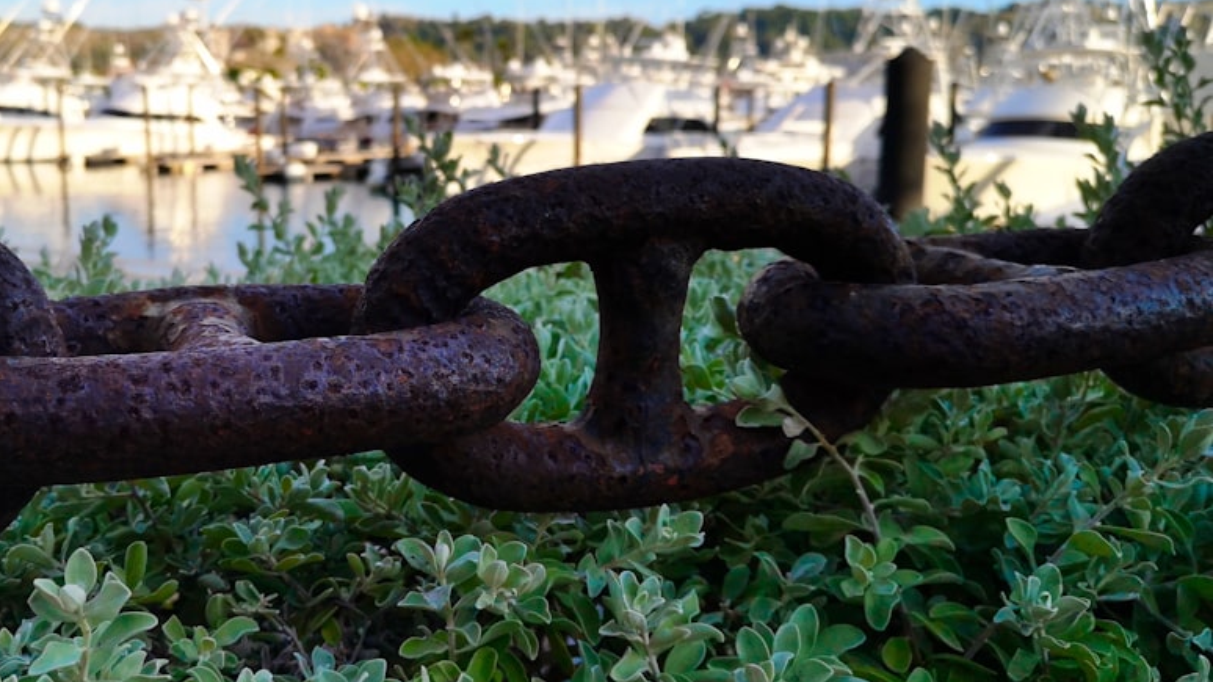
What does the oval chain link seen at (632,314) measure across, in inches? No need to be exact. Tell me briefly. About 7 inches.
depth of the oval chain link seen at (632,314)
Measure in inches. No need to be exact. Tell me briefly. 34 inches, roughly.
